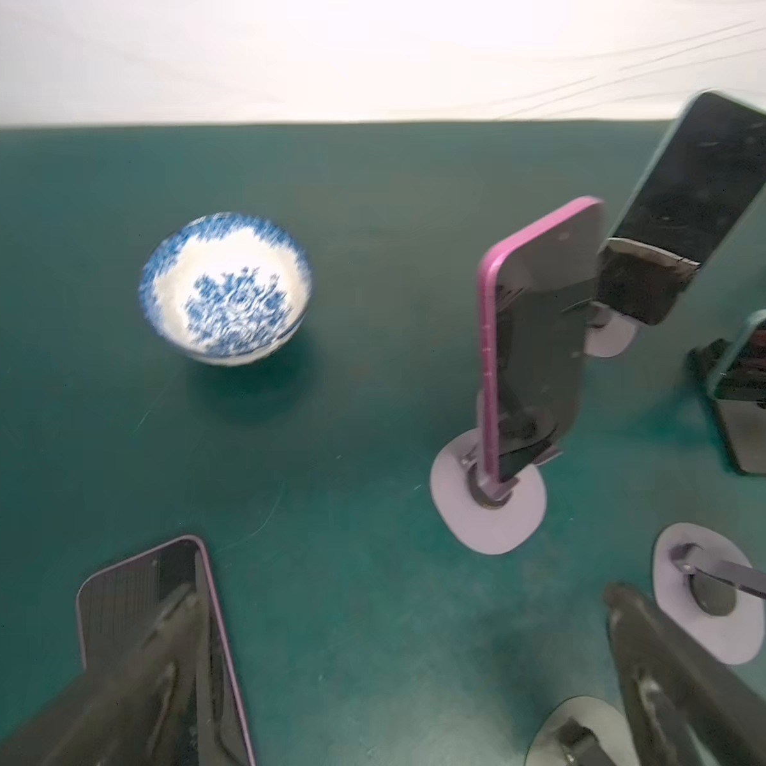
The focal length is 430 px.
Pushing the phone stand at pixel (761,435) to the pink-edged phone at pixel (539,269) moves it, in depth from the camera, closer
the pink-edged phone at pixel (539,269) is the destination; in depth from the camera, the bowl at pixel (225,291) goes closer
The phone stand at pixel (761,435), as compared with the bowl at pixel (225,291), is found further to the right in the image.
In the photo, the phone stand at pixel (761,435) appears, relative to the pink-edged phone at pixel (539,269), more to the right.
